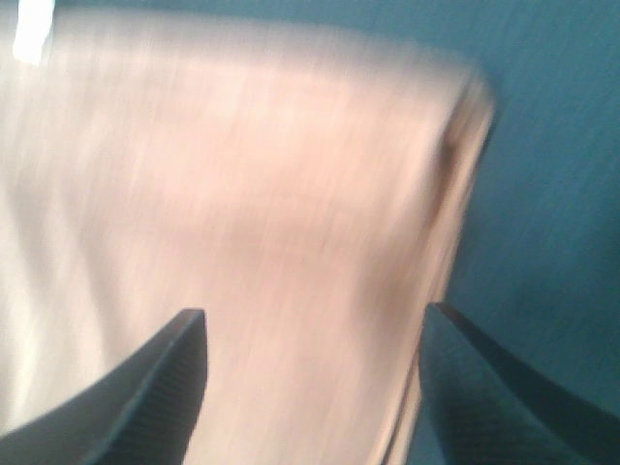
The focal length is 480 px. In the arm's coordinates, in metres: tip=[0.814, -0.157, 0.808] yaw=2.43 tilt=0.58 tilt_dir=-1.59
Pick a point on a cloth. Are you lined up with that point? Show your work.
Cloth: at (265, 174)
Spot straight below the gripper: (373, 312)
Gap right in the image: about -0.047 m
Gap up in the image: about 0.055 m
Image right, in the arm's axes = (cos(yaw), sin(yaw)) = (cos(2.43), sin(2.43)) = (-0.757, 0.653)
Image up, in the arm's axes = (-sin(yaw), cos(yaw)) = (-0.653, -0.757)
Move = gap right * image right + gap up * image up = -0.047 * (-0.757, 0.653) + 0.055 * (-0.653, -0.757) = (0.000, -0.072) m
New position = tip + move = (0.814, -0.157) + (0.000, -0.072) = (0.814, -0.229) m
Length of the move = sqrt(0.000^2 + (-0.072)^2) = 0.072 m
Lined up (within 0.02 m)? 0.072 >= 0.02, so no
